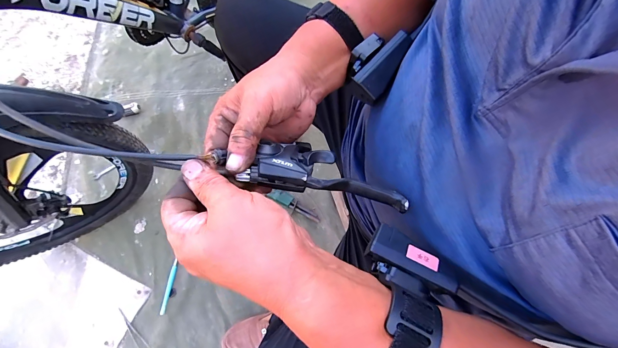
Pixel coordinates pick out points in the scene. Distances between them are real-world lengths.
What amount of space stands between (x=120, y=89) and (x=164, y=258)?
581 millimetres

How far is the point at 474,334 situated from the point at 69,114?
1.904 feet

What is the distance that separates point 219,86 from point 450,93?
0.91 meters

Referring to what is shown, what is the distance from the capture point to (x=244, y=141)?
0.22 meters

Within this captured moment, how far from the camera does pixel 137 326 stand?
0.69 m

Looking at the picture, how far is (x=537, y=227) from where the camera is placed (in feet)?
0.50

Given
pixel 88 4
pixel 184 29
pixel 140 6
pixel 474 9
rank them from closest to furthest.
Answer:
pixel 474 9
pixel 88 4
pixel 140 6
pixel 184 29

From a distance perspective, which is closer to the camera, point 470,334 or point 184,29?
point 470,334

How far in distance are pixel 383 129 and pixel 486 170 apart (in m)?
0.10

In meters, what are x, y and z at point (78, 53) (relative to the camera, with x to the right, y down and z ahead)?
(-0.871, -0.455, 1.052)

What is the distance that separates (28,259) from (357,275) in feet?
3.12

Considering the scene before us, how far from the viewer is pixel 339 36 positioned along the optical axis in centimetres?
26.9

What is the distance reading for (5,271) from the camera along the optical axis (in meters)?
0.72

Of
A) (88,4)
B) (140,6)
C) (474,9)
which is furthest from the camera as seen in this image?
(140,6)

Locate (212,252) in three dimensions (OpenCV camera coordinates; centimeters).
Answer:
(-5.9, 4.8, 17.0)

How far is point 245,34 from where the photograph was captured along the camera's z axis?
0.47 m

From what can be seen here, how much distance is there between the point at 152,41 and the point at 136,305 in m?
0.68

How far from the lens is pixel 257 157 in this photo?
0.23 meters

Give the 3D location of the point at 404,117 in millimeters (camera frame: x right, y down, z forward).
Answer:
(85, -51, 248)

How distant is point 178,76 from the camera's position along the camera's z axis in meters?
1.03

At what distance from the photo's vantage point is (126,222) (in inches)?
30.63

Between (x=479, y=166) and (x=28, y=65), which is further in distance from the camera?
(x=28, y=65)

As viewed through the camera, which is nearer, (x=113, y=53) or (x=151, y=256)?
(x=151, y=256)
